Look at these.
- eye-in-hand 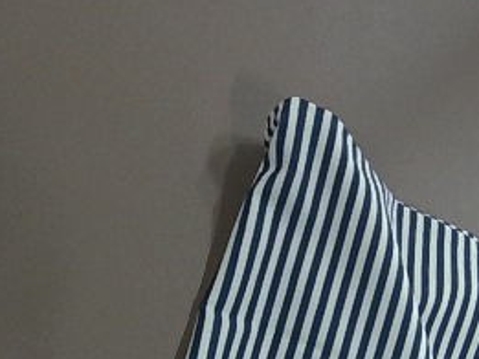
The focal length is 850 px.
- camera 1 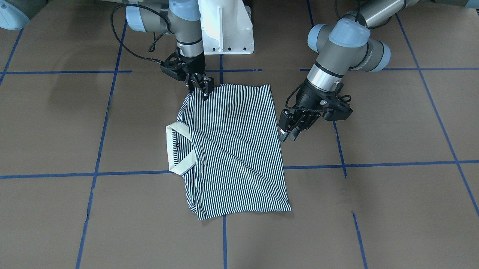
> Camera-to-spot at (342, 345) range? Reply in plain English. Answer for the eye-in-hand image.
It's 0.308 m away.
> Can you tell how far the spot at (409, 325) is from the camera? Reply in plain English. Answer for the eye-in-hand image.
Maybe 0.312 m.
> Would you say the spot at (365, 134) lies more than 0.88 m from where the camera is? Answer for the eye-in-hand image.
no
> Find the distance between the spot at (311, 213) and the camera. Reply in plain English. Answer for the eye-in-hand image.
Estimated at 0.321 m.
